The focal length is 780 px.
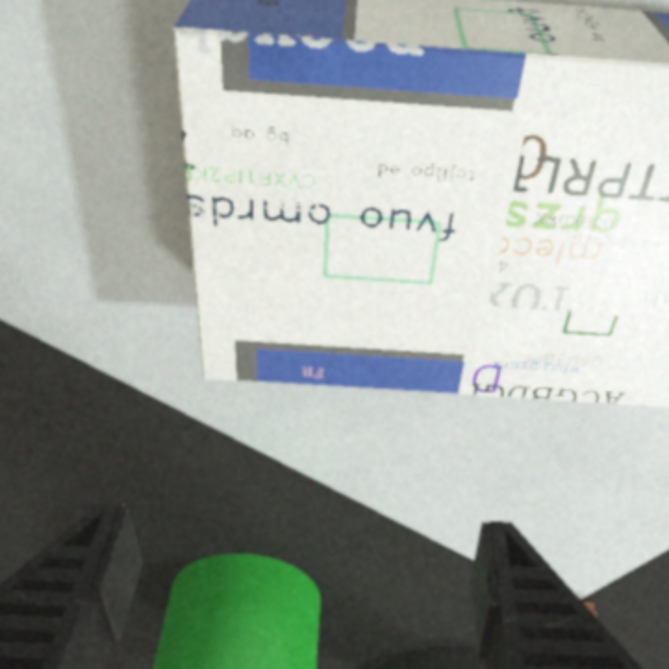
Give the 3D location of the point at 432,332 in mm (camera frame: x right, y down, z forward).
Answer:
(28, -1, 221)

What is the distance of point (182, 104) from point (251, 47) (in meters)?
0.02

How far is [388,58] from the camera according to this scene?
0.564 feet

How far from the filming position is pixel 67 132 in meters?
0.23

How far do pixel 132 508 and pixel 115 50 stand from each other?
8.09 inches

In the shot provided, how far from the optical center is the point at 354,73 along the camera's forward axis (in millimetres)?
174

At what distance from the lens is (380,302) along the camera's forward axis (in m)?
0.21

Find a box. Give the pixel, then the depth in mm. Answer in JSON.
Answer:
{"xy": [480, 188], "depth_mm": 191}

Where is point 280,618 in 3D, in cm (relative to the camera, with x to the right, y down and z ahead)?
(-2.4, 12.6, 34.7)

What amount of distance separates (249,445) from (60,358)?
81mm

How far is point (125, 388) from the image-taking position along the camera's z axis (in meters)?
0.30

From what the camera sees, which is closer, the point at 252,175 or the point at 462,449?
the point at 252,175

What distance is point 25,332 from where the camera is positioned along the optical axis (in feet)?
0.93

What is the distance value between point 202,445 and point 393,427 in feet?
0.26

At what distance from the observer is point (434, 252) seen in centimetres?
20.4

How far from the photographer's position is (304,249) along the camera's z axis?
8.07 inches
